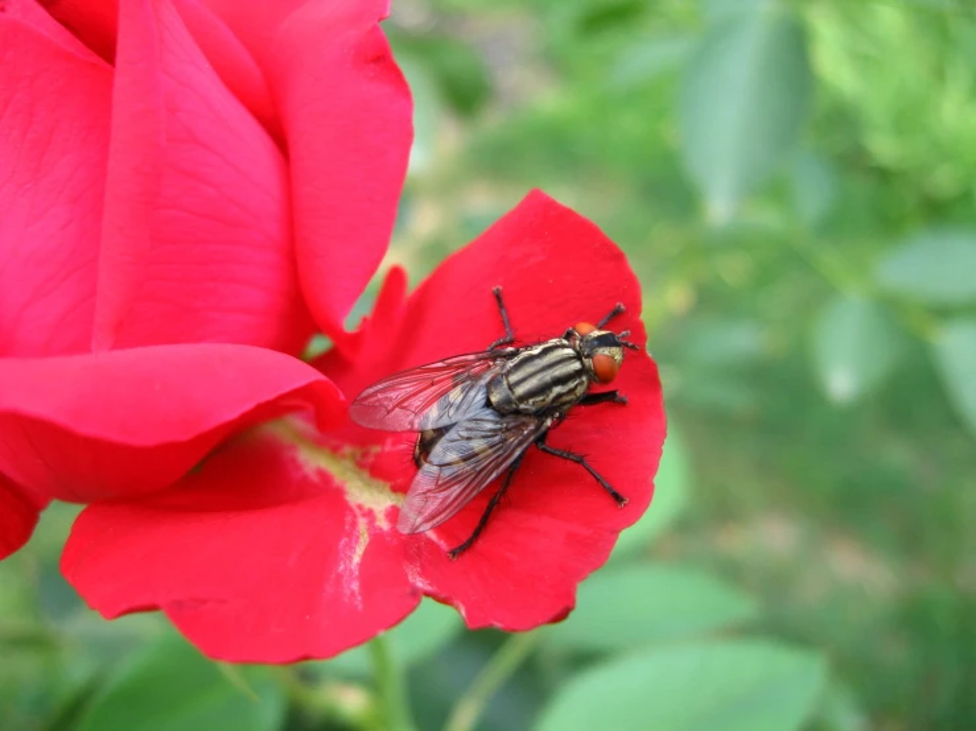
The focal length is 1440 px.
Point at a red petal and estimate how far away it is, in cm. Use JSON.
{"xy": [250, 554], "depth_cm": 6.2}
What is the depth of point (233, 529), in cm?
6.3
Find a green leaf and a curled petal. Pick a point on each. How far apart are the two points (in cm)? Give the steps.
Green leaf: pixel (649, 607), depth ≈ 12.3 cm
Curled petal: pixel (547, 484), depth ≈ 7.1 cm
Gap across the image ≈ 1.8 cm
Depth gap = 12.3 - 7.1 = 5.2 cm
Straight-line distance = sqrt(gap across the image^2 + depth gap^2) = sqrt(1.8^2 + 5.2^2) = 5.5 cm
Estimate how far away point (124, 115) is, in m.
0.062
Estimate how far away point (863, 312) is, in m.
0.138
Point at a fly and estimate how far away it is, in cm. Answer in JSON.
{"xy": [490, 413], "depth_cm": 8.1}
